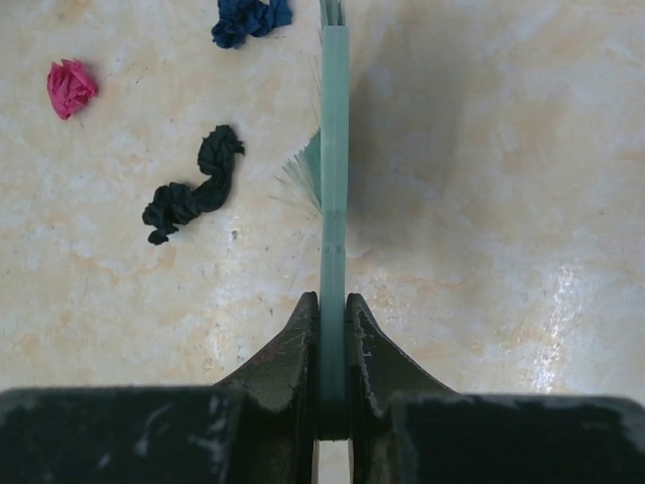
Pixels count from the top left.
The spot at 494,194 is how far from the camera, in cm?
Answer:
23 centimetres
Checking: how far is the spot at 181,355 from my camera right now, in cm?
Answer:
31 centimetres
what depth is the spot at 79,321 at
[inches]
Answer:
14 inches
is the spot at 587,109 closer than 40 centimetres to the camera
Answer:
Yes
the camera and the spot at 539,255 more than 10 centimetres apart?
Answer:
Yes
